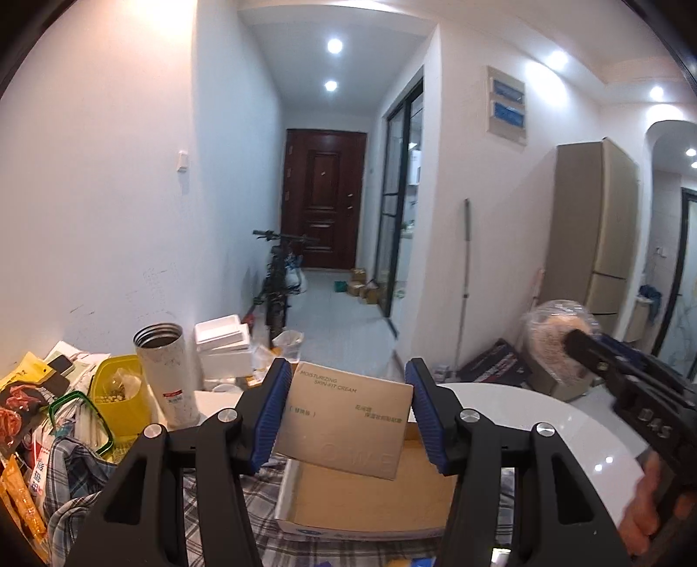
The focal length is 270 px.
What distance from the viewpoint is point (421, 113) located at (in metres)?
1.925

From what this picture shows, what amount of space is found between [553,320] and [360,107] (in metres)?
3.901

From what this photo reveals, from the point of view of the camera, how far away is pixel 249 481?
0.281 meters

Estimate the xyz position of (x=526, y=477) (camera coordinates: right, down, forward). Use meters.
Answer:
(0.053, 0.055, 0.053)

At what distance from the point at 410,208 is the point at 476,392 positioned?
2.127 meters

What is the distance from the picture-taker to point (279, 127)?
2.941m

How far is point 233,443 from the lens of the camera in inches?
2.67

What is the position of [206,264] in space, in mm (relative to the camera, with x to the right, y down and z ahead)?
(-838, -174, 1416)

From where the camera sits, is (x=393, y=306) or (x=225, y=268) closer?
(x=225, y=268)

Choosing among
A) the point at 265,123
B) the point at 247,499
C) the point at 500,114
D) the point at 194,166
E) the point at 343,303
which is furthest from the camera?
the point at 343,303

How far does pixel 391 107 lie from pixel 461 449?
306.9cm

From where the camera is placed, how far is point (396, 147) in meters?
2.410

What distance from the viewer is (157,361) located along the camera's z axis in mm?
288

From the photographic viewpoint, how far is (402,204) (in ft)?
7.665

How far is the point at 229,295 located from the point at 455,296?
1.578 metres

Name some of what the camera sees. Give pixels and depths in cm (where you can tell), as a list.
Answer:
- open shallow cardboard box (370, 502): 27.2 cm
- white round table (566, 428)
- beige cream box (344, 425): 10.0 cm
- yellow container (118, 393)
- steel tumbler (166, 375): 30.1 cm
- plaid cloth (260, 507): 24.6 cm

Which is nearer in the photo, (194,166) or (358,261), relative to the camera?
(194,166)

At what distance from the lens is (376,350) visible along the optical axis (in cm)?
210.0
